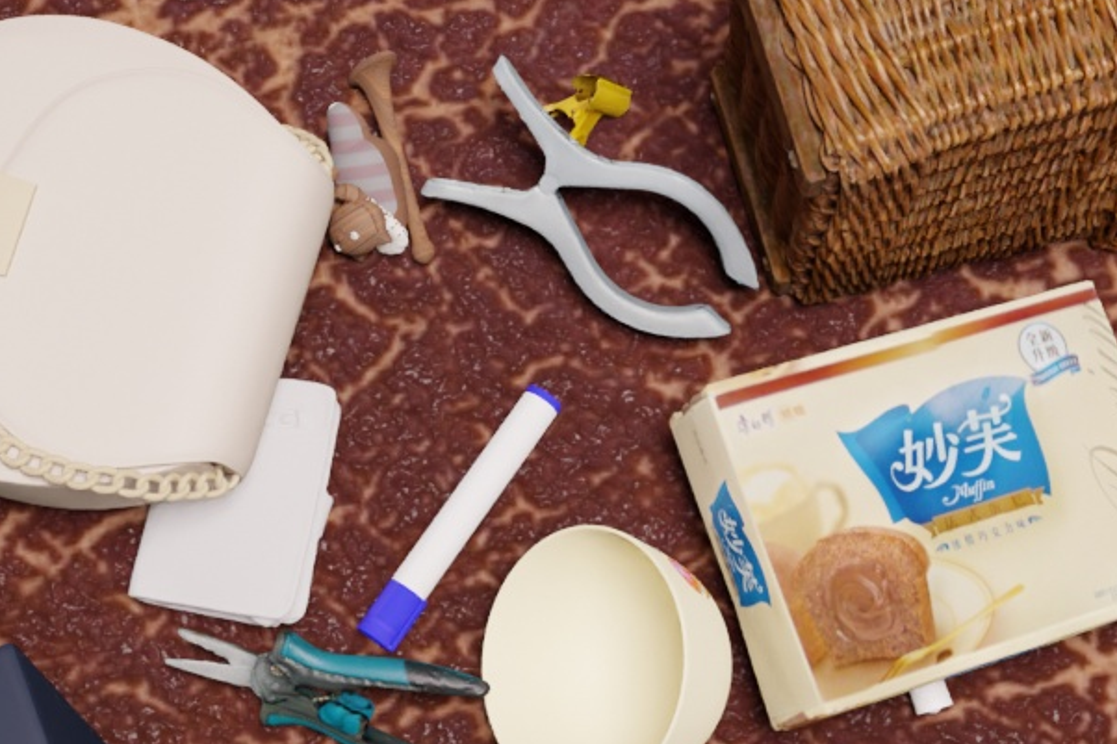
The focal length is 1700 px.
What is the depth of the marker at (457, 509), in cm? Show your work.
Edge pixels: (547, 390), (372, 642)
True span across the view ≈ 14.4 cm
Apparent span = √((547 - 372)² + (642 - 390)²) = 307 px
Distance = focal length × true span / apparent span = 1700 × 14.4 / 307 = 79.7 cm
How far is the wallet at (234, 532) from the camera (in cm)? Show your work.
Edge pixels: (285, 379), (227, 620)
True span across the view ≈ 11.6 cm
Apparent span = √((285 - 227)² + (620 - 379)²) = 248 px
Distance = focal length × true span / apparent span = 1700 × 11.6 / 248 = 79.5 cm
